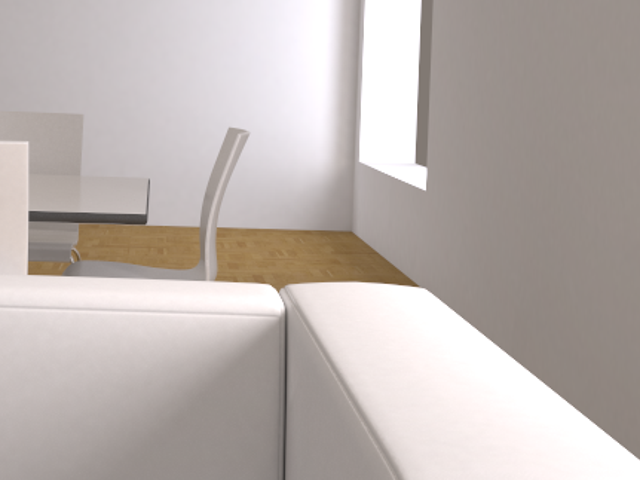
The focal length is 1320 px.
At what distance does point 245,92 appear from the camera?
30.9ft

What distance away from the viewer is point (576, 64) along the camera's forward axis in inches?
181

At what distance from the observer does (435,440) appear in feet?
3.00

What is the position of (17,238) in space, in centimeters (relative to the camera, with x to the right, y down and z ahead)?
(-71, 0, 308)

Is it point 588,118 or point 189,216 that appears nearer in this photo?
point 588,118

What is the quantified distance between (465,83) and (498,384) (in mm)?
5221

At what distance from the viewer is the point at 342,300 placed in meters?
1.45

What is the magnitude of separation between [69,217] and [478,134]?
289 cm

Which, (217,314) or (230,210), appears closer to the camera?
(217,314)

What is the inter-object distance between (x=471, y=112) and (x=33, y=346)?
4847mm

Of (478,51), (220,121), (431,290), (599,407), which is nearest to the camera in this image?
(599,407)

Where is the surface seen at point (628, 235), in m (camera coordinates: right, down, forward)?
(0.94, -0.02, 4.10)

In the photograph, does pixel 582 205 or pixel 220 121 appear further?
pixel 220 121

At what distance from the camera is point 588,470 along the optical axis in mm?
866

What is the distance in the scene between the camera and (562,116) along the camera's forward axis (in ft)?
15.6

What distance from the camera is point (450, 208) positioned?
649 centimetres

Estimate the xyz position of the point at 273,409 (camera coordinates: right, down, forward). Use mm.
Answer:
(-50, 179, 1430)

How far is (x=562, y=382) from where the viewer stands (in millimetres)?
4749

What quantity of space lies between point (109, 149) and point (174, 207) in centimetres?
63

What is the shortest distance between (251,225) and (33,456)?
8.16m

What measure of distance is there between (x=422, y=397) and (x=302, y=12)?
856cm

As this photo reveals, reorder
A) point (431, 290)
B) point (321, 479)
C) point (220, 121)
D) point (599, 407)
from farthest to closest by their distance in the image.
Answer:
point (220, 121), point (431, 290), point (599, 407), point (321, 479)

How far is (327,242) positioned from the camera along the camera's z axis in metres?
8.91
